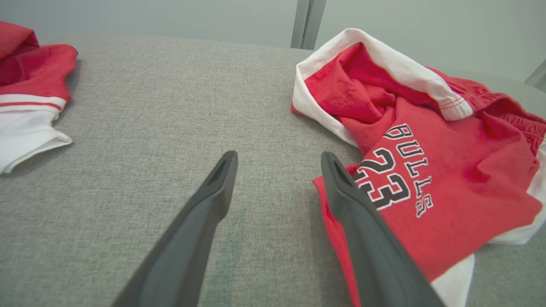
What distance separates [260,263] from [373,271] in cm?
7.3

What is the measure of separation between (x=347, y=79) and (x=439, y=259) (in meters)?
0.13

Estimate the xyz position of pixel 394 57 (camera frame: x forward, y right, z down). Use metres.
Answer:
(0.174, 0.103, -0.077)

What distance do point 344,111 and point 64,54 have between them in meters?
0.28

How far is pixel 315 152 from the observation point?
0.17 m

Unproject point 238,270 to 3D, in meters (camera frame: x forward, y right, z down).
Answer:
(0.112, -0.019, 0.067)

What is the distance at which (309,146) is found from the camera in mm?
175

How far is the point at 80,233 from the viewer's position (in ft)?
0.37

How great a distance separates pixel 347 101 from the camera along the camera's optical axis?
17.1 cm

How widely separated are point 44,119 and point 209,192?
0.17 meters

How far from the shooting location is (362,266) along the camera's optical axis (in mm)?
64

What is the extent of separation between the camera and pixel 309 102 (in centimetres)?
17.8

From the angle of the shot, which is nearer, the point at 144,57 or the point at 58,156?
the point at 58,156

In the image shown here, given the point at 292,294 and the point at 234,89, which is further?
the point at 234,89

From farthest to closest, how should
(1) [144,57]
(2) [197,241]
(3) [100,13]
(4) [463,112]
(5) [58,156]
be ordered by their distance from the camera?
1. (3) [100,13]
2. (1) [144,57]
3. (4) [463,112]
4. (5) [58,156]
5. (2) [197,241]

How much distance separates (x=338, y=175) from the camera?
0.09m

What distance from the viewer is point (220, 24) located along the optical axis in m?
0.56
